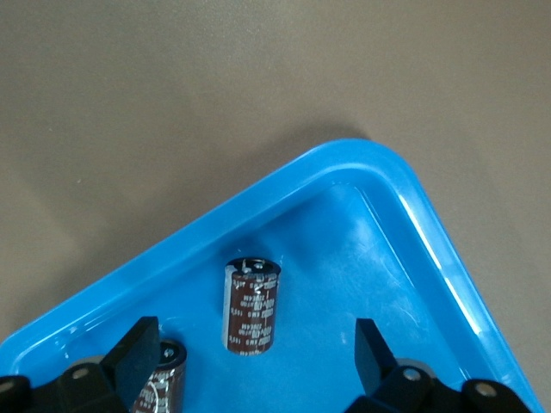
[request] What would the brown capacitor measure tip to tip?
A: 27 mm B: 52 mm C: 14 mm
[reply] B
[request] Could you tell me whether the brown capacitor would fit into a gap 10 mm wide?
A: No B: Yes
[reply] A
